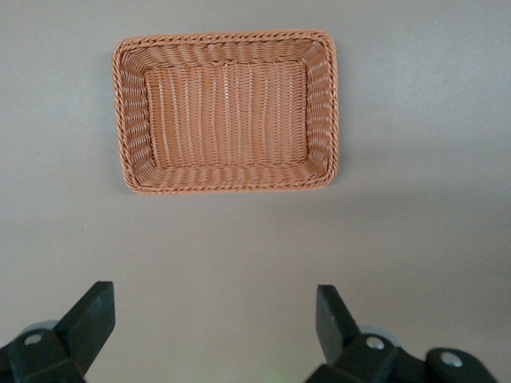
How about the basket, does it exceed 10 cm across? Write 1 for yes and 0 for no. 1
How long is the basket in reality (cm)? No need to be exact. Around 34 cm long.
How far does the camera sit from the basket (cm)? No need to be exact. About 59 cm.
